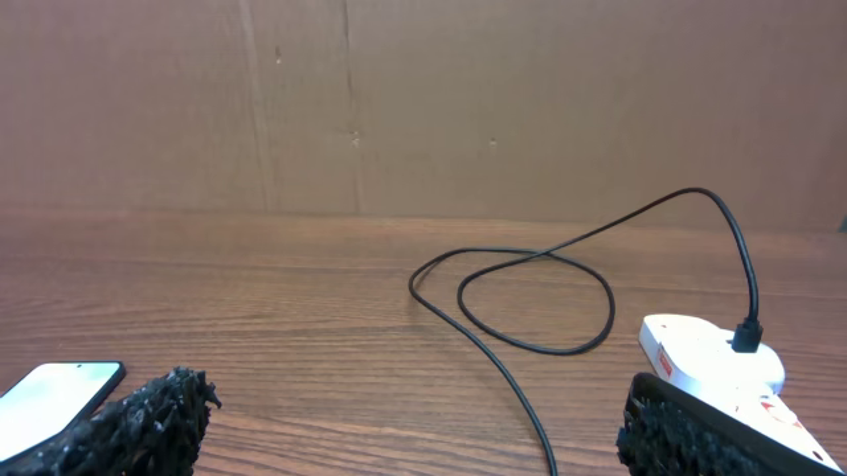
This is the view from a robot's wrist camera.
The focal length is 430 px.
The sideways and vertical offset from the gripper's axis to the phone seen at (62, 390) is 27.7 centimetres to the left and 17.5 centimetres down.
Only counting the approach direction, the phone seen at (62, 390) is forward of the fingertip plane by 17.6 centimetres.
